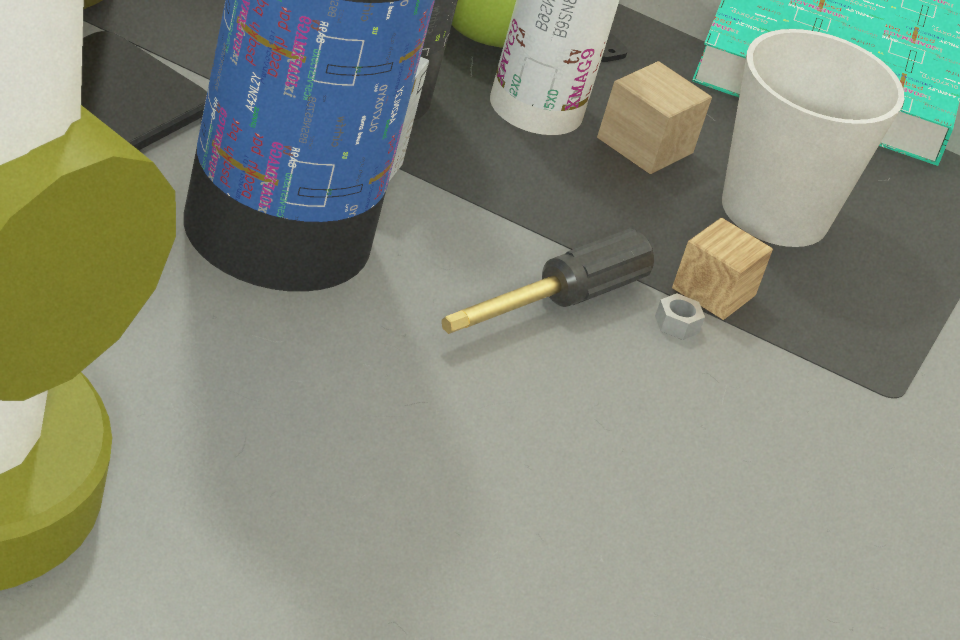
**The block seen at 722,268 is how far from the camera? Use a full sentence.**
The distance between the lens and the block seen at 722,268 is 123 cm.

**How much distance separates the camera from the point at 781,16? Use a full sentence.**
In camera coordinates, the point at 781,16 has a depth of 143 cm.

**Between the cup seen at 798,146 and the cube seen at 654,117, how far is it? Use a full sentence.**
The segment joining the cube seen at 654,117 and the cup seen at 798,146 has a length of 9 cm.

**How far does the cube seen at 654,117 lie from the point of view of this shot? Use a full sentence.**
Along the camera's viewing axis, the cube seen at 654,117 is 131 cm out.

**For the point at 25,402 and the cup seen at 798,146, whose distance to the camera is larger? Use a full sentence.**
Looking at the point at 25,402 and the cup seen at 798,146, the one further back is the cup seen at 798,146.

**Find the real distance, not the image one, between the point at 161,133 and the block seen at 722,268. Use a full sentence.**
A straight line from the point at 161,133 to the block seen at 722,268 would be 27 cm long.

**How far apart, point to point, are the point at 108,358 and the nut seen at 679,316? Use a full sentence.**
The point at 108,358 and the nut seen at 679,316 are 27 cm apart.

